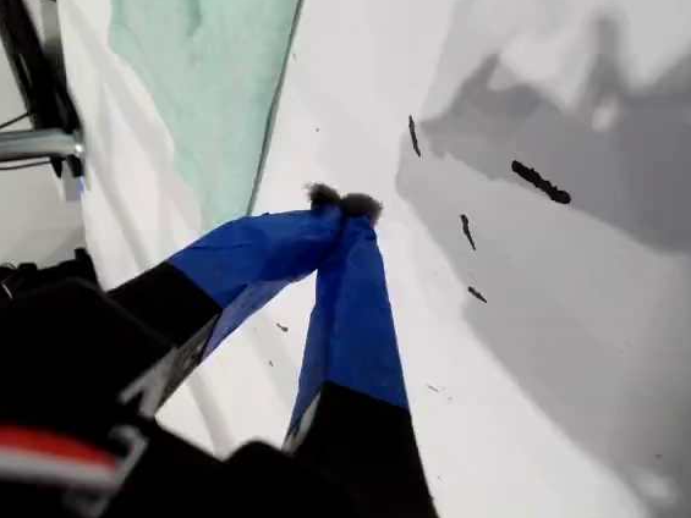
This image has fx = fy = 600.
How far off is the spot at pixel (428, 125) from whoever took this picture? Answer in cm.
The camera is 15.4 cm from the spot at pixel (428, 125).
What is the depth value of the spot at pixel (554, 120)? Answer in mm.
123 mm, roughly.
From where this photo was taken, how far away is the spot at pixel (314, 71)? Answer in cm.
Looks like 19.1 cm.
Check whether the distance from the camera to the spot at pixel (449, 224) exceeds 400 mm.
No
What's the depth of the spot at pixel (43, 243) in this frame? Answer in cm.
Approximately 89.7 cm.
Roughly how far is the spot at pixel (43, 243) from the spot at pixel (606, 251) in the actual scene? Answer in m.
Just about 0.927 m.
